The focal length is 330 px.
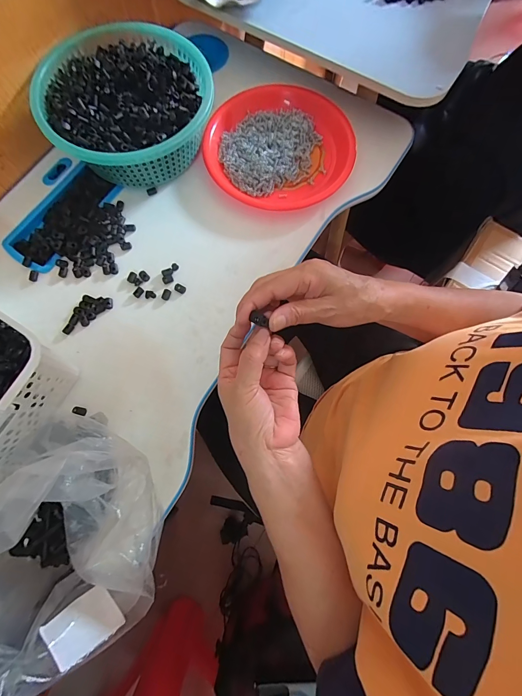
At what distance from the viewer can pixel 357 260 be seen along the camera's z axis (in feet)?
3.841

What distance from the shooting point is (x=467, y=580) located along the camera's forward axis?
162 mm

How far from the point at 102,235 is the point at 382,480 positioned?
1.606 feet

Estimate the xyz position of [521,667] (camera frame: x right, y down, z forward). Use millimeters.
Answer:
(105, 128, 132)

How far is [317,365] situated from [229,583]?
2.138 feet

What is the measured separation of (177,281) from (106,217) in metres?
0.158

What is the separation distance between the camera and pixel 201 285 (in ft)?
1.539

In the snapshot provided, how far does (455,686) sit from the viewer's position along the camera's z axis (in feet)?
0.474

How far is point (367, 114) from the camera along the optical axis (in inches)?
22.43

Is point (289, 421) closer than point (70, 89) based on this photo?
Yes

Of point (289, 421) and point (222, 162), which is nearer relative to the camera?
point (289, 421)

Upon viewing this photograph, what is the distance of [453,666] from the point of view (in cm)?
15.0

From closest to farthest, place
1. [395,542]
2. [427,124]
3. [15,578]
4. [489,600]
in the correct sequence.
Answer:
[489,600] < [395,542] < [15,578] < [427,124]

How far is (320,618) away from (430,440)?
18.4 cm

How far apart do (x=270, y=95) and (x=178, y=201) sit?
0.787ft

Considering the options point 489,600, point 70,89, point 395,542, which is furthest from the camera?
point 70,89

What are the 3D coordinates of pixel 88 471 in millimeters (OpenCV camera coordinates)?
(-157, 112, 299)

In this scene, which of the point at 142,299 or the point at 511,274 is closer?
the point at 142,299

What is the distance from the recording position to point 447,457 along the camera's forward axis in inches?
7.82

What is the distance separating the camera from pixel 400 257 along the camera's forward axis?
3.216ft

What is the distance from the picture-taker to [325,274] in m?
0.278

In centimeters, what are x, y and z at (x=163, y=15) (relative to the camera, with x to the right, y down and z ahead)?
(-17.9, -60.7, 60.0)

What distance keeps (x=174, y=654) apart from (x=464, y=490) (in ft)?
2.995
